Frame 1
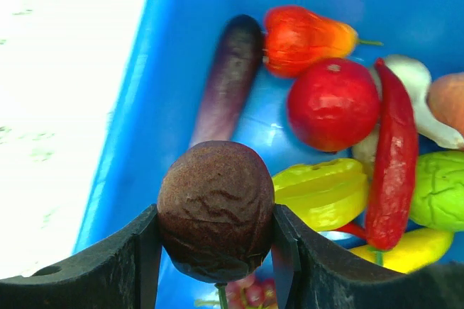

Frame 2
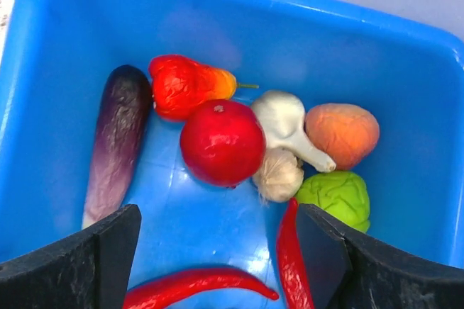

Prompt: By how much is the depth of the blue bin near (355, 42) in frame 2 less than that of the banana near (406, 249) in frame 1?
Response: 47 mm

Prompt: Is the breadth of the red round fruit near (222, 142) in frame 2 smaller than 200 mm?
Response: yes

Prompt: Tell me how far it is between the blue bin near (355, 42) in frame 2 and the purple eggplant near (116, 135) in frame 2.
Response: 198 mm

